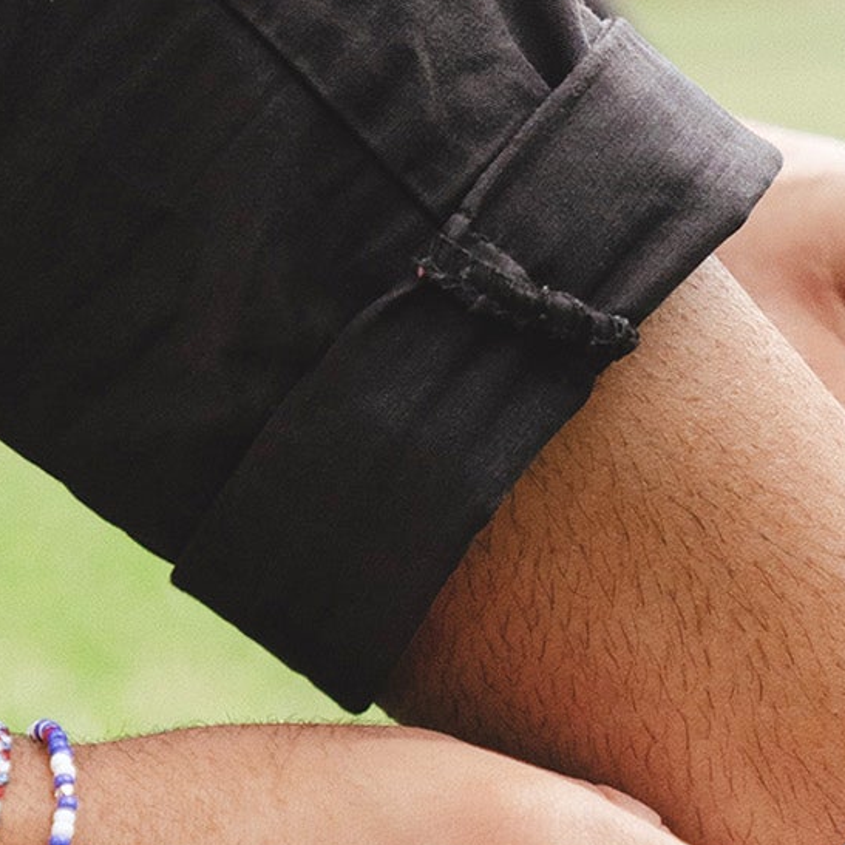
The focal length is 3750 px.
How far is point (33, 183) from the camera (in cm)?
52.7
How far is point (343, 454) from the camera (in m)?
0.529
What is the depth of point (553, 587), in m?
0.555
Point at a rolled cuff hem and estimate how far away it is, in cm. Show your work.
Location: (473, 365)
Edge pixels: (255, 637), (695, 87)
Span in pixels = sqrt((695 - 255)**2 + (637 - 87)**2) = 704 px
Real span ~ 9.9 cm
Depth = focal length * real span / span in pixels = 3750 * 9.9 / 704 = 52.7 cm
